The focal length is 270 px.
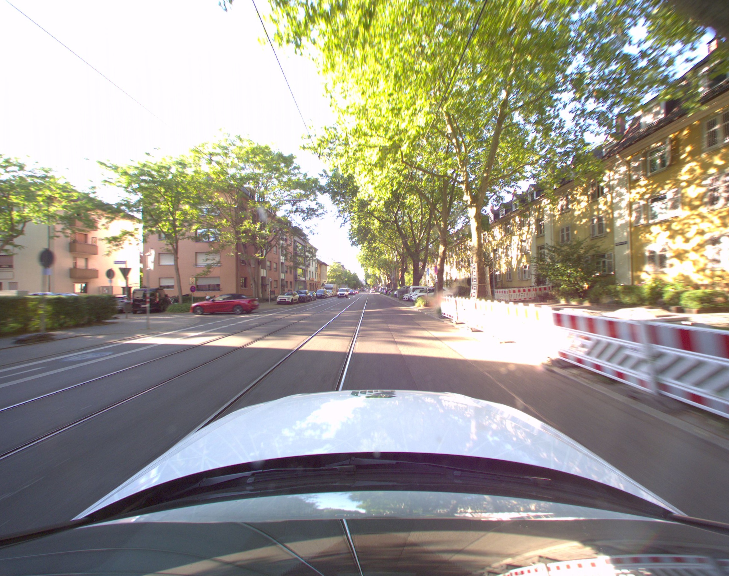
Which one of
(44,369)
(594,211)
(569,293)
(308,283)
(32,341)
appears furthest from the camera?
(308,283)

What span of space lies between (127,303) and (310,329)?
13.6 metres

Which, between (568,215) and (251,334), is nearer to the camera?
(251,334)

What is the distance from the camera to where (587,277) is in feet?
63.2

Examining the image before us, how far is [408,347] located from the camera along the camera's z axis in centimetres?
697

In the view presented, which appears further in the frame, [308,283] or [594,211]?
[308,283]

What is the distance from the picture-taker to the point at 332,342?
26.3 feet

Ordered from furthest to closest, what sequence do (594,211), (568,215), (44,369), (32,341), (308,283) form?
(308,283) → (568,215) → (594,211) → (32,341) → (44,369)

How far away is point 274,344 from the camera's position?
7.65 m

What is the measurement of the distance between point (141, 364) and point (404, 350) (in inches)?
229

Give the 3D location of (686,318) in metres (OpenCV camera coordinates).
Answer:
(6.28, 0.63, 5.40)

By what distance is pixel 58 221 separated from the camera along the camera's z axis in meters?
29.1

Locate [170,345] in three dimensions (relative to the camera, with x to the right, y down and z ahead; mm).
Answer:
(-5798, 1698, 7928)

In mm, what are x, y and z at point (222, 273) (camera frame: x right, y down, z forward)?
(-17102, -1430, 31647)

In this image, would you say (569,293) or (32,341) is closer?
(32,341)

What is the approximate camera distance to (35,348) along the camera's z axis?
787cm

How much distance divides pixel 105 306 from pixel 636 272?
30200mm

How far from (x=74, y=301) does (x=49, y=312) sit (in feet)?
3.04

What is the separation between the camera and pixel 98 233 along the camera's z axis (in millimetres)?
33459

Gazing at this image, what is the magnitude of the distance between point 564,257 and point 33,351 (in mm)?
27349

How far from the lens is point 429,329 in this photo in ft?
33.5

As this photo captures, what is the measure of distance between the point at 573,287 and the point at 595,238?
15.3 ft

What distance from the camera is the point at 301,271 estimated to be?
2480 inches
